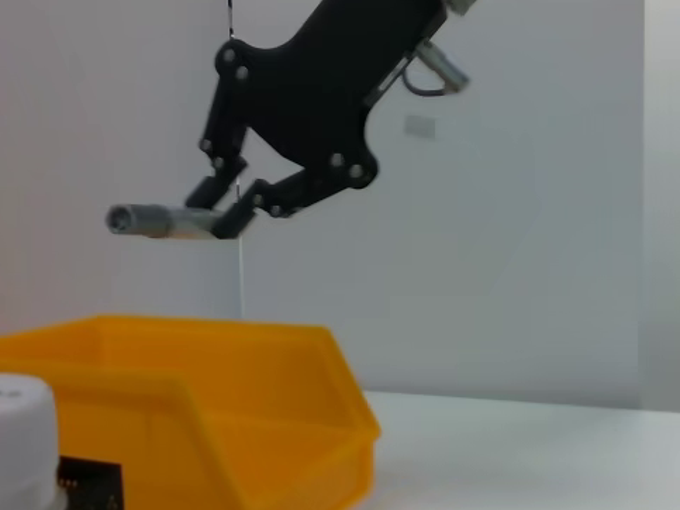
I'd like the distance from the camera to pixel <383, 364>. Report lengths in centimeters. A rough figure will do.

86 centimeters

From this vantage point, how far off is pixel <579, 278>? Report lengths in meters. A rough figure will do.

0.79 meters

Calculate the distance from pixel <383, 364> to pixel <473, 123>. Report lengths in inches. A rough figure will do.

10 inches

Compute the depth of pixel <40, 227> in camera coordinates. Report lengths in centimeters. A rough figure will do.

78 centimeters

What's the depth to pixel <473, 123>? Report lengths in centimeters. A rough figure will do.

81 centimeters

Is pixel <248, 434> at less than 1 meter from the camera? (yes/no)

yes

